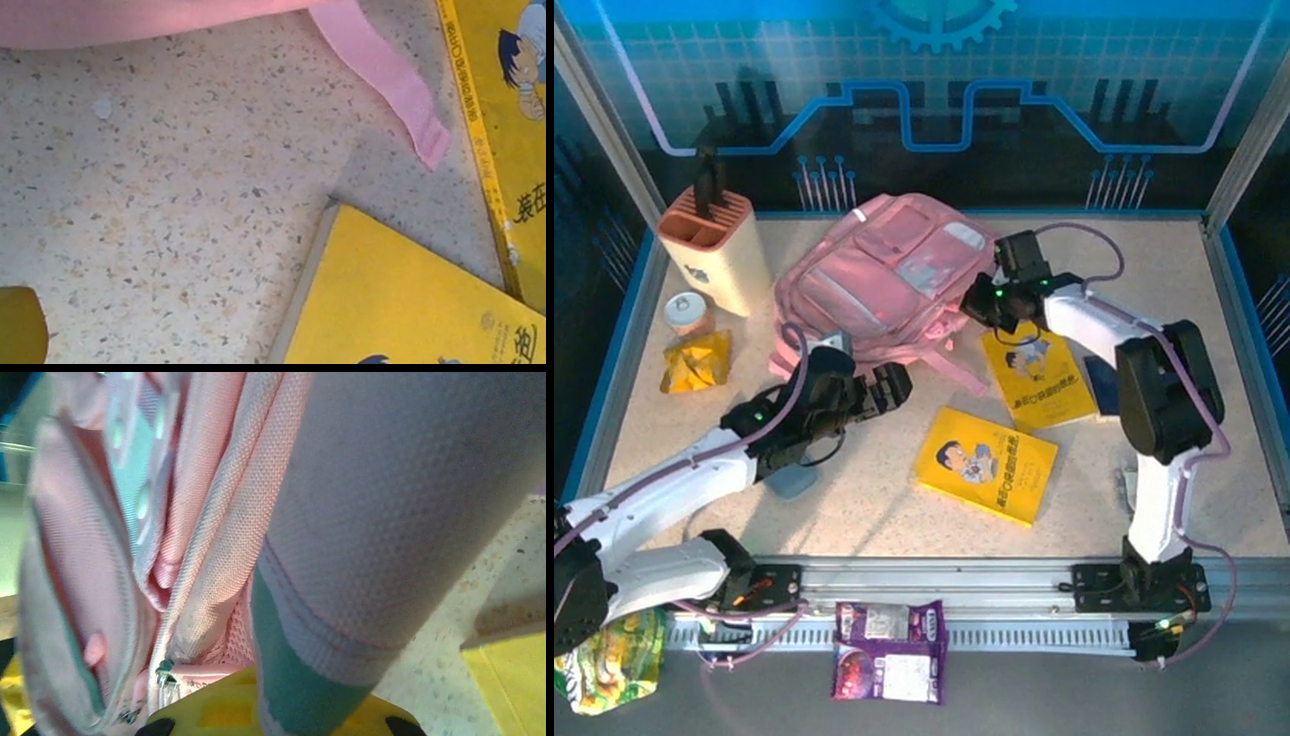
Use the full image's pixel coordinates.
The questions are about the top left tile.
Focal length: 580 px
If I wanted my jaws lined up with the loose strap located at (388, 76), how far would I slide sideways (cm)? -> 2.9 cm right
Would the hand remain short of the loose strap located at (388, 76) following a 10 cm forward move along its axis? -> yes
